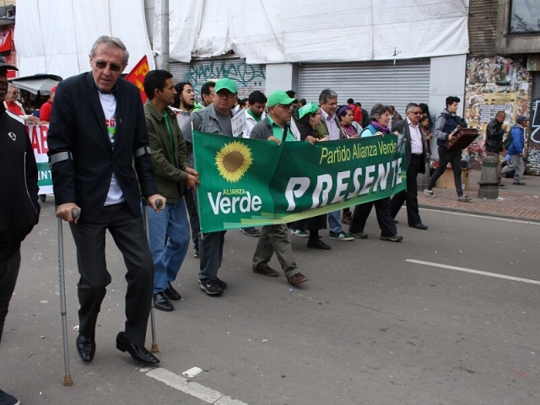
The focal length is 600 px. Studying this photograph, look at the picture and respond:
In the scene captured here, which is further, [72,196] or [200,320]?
[200,320]

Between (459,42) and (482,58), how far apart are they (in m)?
0.80

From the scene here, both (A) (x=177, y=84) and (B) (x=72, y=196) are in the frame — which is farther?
(A) (x=177, y=84)

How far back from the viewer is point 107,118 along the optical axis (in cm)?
381

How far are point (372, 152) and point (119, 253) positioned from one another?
342cm

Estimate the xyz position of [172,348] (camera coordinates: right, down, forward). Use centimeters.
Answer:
(-72, 108, 442)

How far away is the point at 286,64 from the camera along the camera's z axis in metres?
20.3

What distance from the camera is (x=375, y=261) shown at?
7.08 meters

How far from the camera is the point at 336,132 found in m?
8.33

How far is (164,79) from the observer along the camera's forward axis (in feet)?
16.2

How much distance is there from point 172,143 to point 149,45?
21.5m

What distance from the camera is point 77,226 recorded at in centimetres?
380

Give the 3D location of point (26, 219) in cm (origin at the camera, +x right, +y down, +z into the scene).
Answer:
(-134, 10, 330)

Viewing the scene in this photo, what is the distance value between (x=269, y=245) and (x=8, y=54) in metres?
32.7

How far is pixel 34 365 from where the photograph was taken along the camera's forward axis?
162 inches

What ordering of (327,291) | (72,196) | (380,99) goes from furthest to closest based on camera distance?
(380,99)
(327,291)
(72,196)

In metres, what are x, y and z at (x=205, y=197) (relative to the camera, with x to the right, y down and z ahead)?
(-0.59, -0.04, 5.46)

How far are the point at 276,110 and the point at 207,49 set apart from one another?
57.4 ft

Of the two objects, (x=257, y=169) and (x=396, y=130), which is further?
(x=396, y=130)

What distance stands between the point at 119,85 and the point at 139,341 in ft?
5.60

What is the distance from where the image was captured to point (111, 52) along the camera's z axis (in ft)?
12.2

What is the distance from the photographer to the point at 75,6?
93.0 feet

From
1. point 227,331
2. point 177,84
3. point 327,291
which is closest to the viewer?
point 227,331
